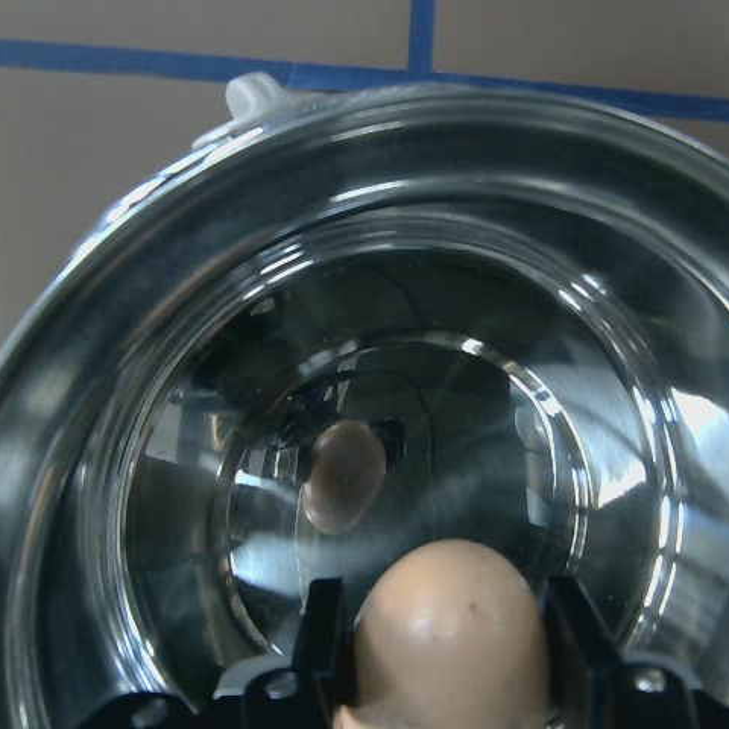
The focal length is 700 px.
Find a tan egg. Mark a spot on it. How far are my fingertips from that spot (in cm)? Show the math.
Where the fingertips would meet: pixel (442, 619), depth ≈ 16.0 cm
Tan egg: pixel (450, 638), depth ≈ 12.9 cm
Ahead = object depth − fingertip depth = 12.9 − 16.0 = -3.1 cm
Right of the fingertips ≈ -0.1 cm
Down from the fingertips ≈ -0.8 cm
Distance = √(ahead² + right² + down²) = √((-3.1)² + (-0.1)² + (-0.8)²) = 3.2 cm
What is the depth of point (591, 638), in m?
0.128
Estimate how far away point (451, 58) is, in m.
0.280
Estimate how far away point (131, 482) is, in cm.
18.9
